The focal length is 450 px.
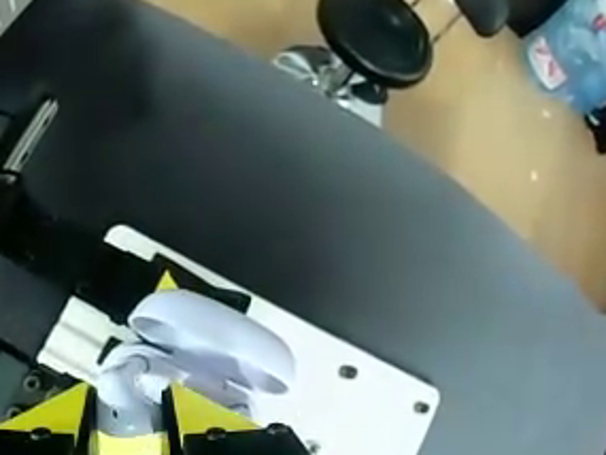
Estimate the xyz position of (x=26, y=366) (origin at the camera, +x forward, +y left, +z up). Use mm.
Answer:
(112, 80, -43)

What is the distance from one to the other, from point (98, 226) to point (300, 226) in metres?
0.15

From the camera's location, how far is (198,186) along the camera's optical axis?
325 mm

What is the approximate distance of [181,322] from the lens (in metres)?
0.11

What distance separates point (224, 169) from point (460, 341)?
0.26 metres

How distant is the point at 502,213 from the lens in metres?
1.52

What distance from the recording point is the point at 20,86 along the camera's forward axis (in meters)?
0.29

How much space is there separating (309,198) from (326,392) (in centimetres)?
14.7

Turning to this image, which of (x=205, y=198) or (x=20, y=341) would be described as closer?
(x=20, y=341)

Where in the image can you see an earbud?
(124, 373)

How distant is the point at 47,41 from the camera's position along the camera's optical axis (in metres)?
0.31

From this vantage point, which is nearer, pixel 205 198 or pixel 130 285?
pixel 130 285

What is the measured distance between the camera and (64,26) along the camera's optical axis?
31.5 cm

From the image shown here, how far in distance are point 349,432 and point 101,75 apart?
340 millimetres

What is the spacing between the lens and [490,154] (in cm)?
155.9

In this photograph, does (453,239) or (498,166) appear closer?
(453,239)

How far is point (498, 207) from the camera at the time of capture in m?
1.51

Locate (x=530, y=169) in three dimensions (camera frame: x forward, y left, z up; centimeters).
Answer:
(164.1, -94.1, 22.0)
